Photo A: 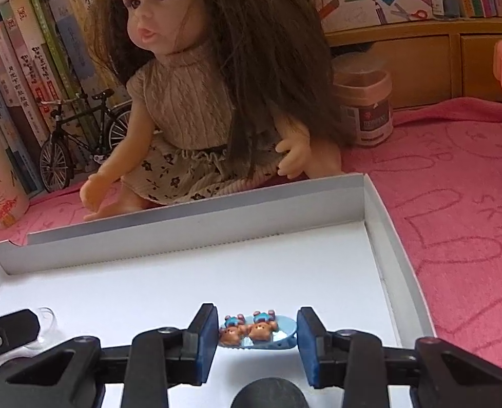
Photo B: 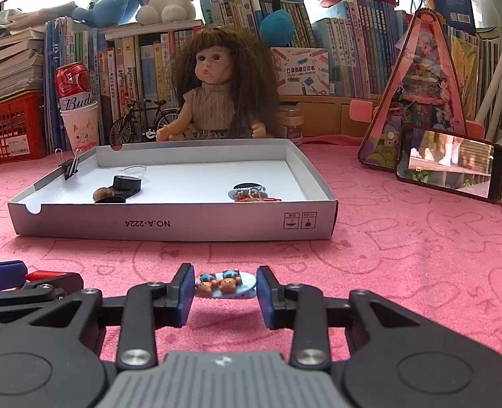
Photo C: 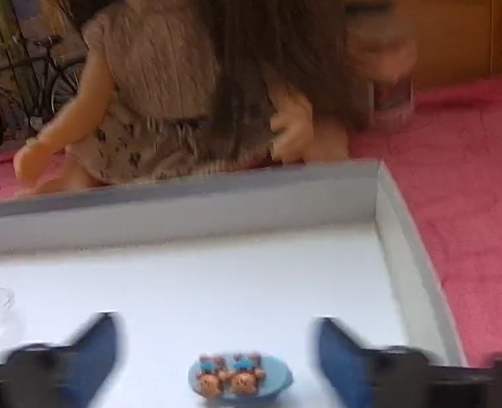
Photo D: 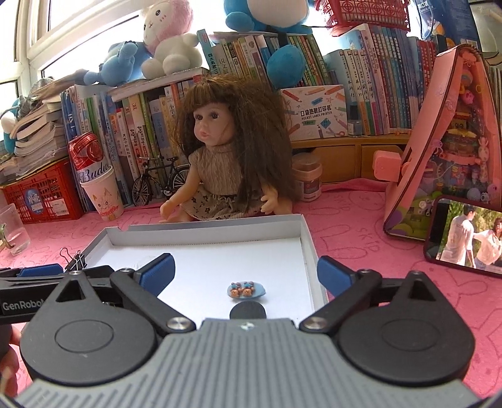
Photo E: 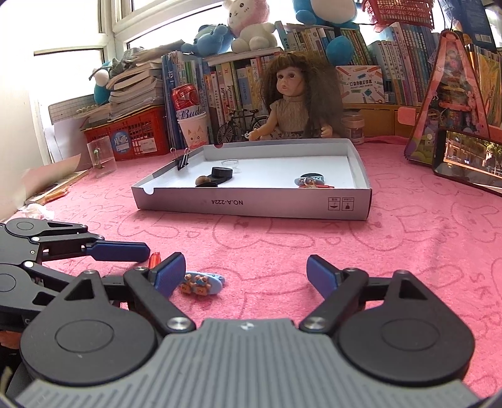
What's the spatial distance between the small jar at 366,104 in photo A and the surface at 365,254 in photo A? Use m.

0.142

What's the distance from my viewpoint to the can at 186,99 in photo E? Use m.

0.536

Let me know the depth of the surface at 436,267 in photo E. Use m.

0.141

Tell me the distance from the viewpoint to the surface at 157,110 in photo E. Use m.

0.616

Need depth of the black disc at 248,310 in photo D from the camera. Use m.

0.199

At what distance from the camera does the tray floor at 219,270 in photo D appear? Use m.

0.265

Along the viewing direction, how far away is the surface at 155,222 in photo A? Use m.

0.246

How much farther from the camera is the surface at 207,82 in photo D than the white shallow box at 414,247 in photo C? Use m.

0.108

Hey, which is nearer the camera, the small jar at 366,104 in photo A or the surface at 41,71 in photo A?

small jar at 366,104 in photo A

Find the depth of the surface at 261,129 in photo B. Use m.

0.454

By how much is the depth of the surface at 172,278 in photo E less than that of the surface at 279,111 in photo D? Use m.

0.217

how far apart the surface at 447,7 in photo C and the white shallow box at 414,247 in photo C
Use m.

0.237

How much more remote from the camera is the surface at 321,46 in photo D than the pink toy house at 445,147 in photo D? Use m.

0.224

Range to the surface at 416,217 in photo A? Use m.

0.232

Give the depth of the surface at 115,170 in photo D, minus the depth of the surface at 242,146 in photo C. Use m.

0.167

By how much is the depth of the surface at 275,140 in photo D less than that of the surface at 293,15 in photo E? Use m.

0.173

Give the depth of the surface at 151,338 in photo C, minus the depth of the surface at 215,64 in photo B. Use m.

-0.246

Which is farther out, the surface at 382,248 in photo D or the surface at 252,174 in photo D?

surface at 252,174 in photo D

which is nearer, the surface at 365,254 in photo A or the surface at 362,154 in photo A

surface at 365,254 in photo A

